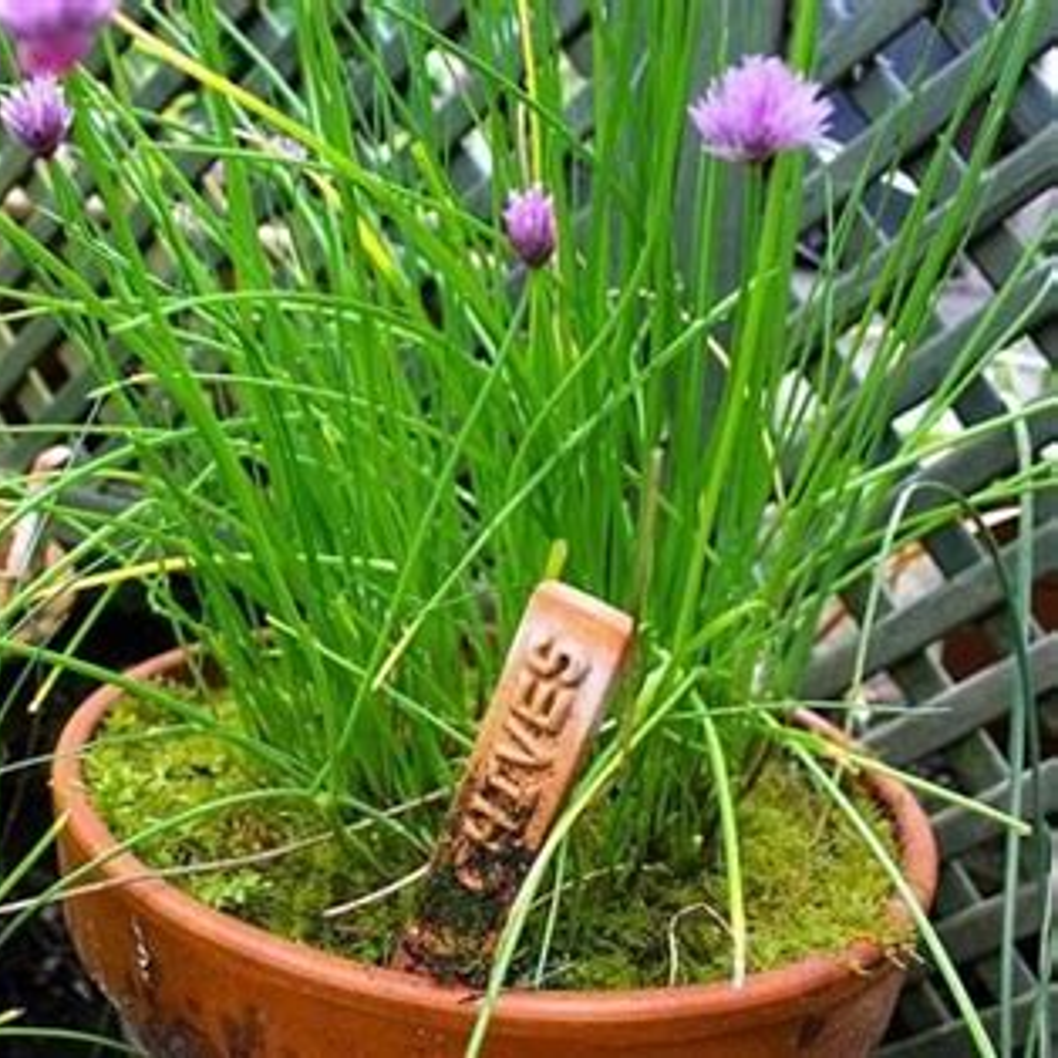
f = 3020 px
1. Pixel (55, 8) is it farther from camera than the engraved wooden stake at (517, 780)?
No.
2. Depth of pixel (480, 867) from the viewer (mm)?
About 812 millimeters.
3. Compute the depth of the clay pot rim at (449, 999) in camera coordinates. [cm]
About 80.6 centimeters.
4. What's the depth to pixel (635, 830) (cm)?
About 89.2 centimeters.
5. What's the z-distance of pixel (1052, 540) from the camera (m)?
About 1.049 meters.
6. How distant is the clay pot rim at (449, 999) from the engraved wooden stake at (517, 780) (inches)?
About 2.5 inches.
